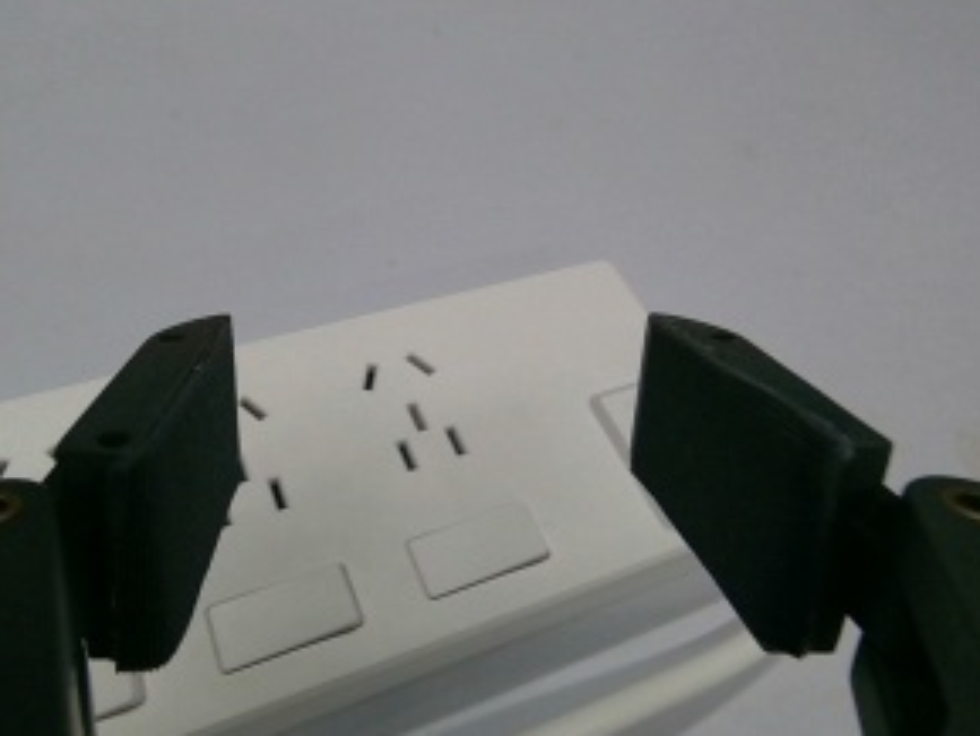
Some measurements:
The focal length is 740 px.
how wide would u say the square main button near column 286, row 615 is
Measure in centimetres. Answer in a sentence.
I'd estimate 1.4 cm.
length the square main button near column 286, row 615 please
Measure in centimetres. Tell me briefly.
About 2.9 cm.
